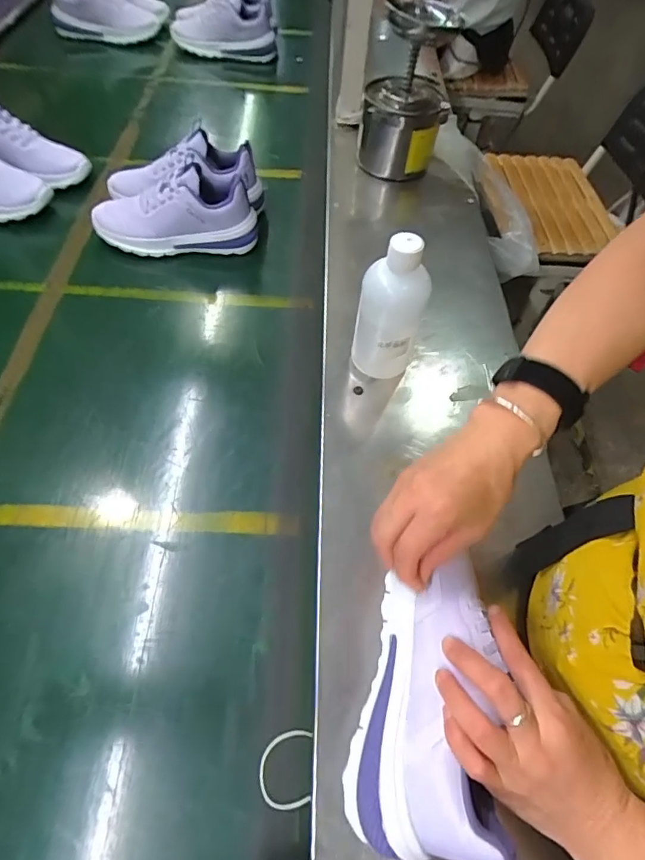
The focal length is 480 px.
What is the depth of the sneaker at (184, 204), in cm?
73.0
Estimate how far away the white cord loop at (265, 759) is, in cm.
39.8
